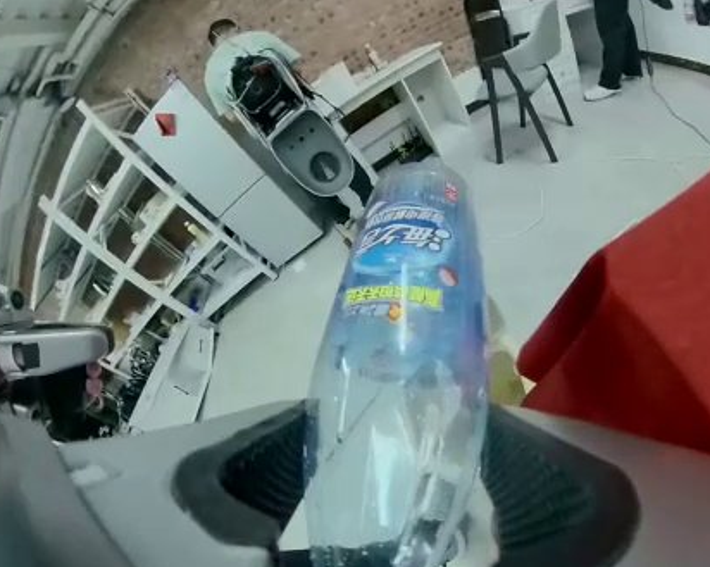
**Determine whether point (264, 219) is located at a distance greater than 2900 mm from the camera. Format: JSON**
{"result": false}

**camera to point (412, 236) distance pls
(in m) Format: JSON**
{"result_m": 0.096}

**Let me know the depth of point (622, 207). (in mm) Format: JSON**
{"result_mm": 727}

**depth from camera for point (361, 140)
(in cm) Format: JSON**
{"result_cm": 205.9}

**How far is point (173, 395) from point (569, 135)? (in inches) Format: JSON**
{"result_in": 125.5}

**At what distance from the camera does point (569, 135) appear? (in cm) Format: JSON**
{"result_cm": 111.4}

